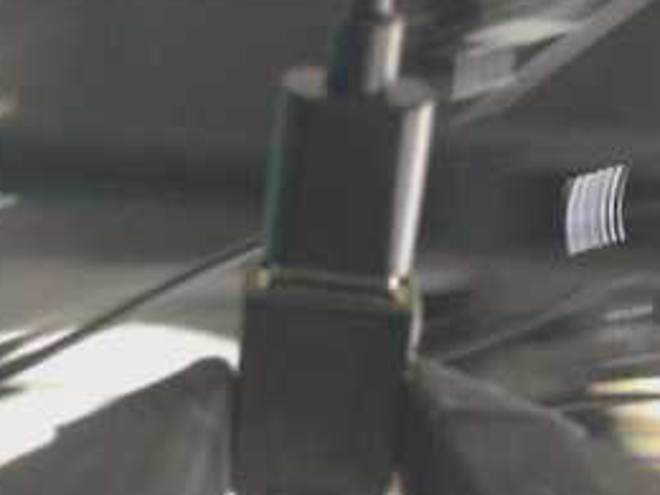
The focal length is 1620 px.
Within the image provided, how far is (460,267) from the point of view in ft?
1.346

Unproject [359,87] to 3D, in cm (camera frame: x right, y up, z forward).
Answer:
(0.3, 1.5, 15.6)

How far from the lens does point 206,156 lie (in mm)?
413

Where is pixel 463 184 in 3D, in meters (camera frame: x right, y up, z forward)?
(0.033, 0.016, 0.403)

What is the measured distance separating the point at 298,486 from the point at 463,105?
1.019 feet

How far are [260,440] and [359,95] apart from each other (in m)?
0.035

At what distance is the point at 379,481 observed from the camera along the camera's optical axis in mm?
158

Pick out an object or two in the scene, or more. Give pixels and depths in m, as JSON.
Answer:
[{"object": "USB", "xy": [343, 173], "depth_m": 0.156}]

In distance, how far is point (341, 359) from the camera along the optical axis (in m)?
0.156

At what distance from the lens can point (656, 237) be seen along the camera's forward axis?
1.318ft

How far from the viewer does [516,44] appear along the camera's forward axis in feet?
1.500

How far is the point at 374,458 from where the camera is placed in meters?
0.158

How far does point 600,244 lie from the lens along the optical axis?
40.4 centimetres

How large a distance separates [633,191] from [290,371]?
25.7cm
